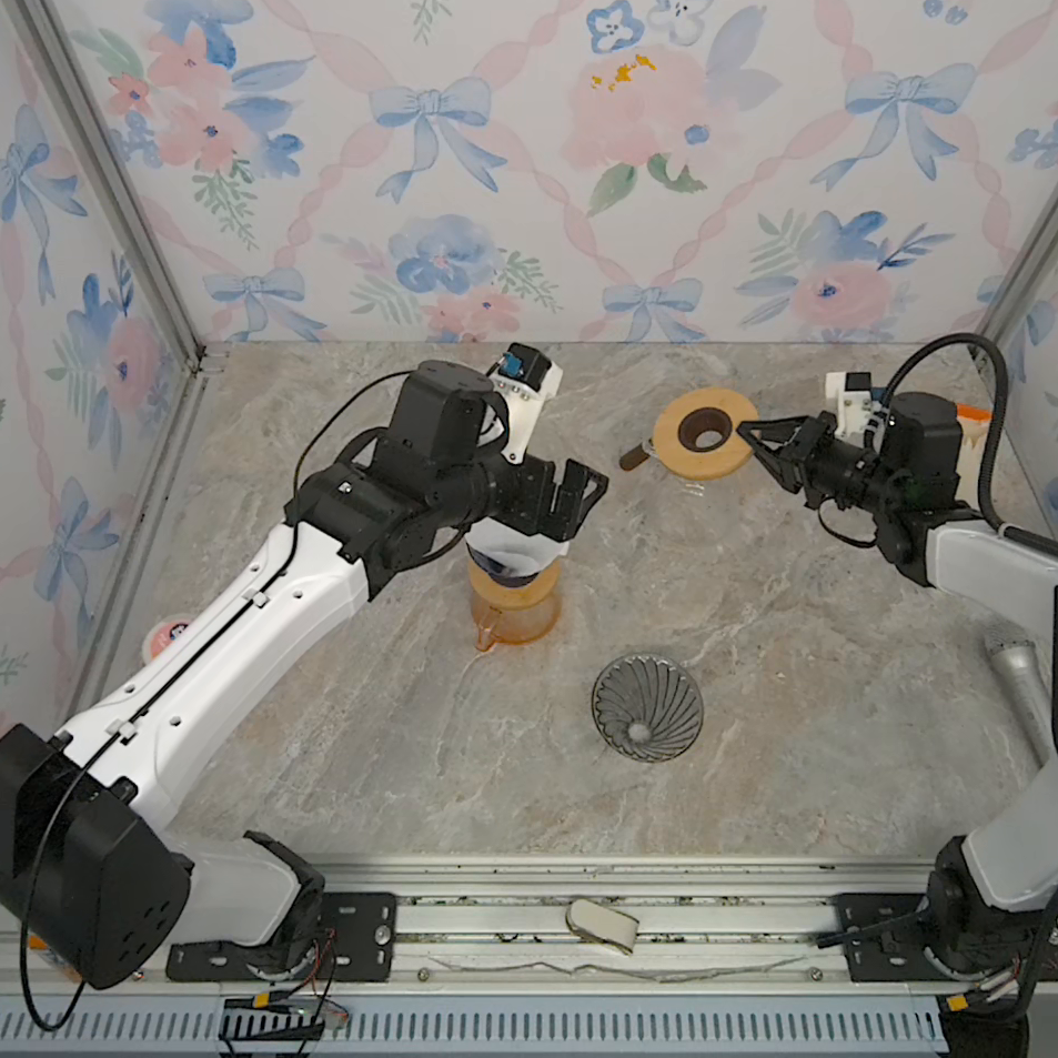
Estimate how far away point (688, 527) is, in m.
1.047
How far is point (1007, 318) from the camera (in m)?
1.198
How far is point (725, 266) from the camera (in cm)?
115.6
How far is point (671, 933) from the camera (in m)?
0.768
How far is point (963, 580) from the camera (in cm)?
66.0
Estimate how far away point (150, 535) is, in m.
1.050
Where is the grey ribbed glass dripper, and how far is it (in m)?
(647, 706), 0.858 m
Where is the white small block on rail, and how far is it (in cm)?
(597, 922), 74.1 cm
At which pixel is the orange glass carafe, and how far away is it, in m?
(507, 607), 0.870 m
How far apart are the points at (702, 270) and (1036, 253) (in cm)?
43.8
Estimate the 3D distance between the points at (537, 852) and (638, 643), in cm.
24.6
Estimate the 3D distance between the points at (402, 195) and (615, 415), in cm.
40.9
